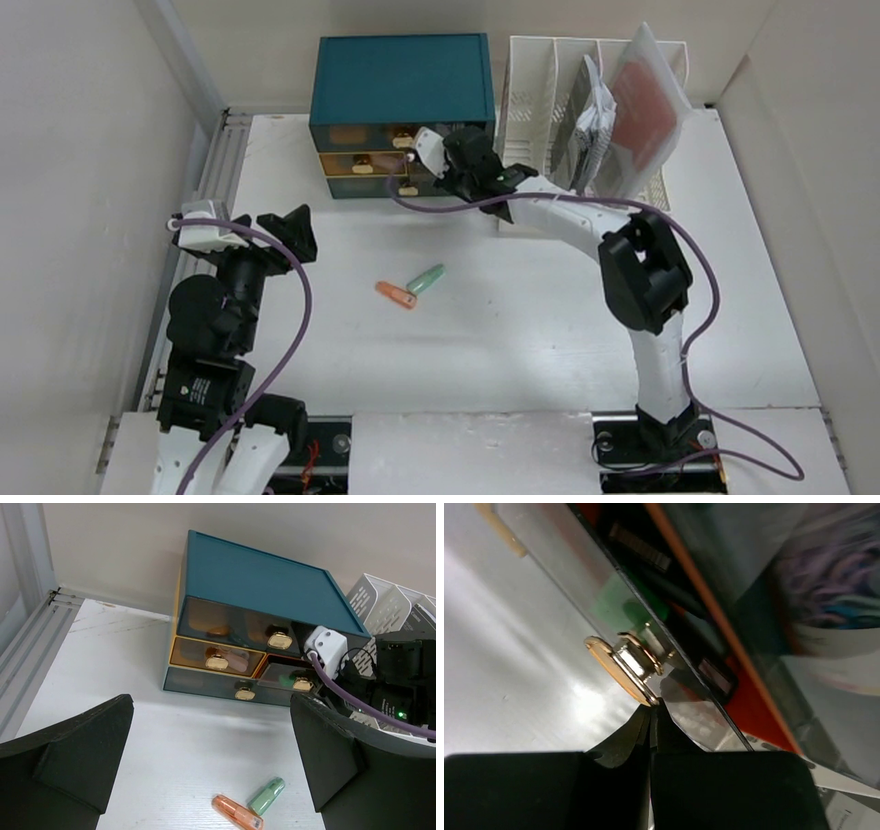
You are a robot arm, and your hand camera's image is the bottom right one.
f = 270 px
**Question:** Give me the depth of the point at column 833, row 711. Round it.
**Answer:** 0.09 meters

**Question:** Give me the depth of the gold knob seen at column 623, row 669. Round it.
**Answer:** 0.12 meters

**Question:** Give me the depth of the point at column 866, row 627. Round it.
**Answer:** 0.06 meters

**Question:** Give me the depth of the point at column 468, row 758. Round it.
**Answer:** 0.03 meters

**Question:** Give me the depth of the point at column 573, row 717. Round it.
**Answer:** 0.22 meters

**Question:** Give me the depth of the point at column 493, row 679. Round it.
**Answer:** 0.19 meters

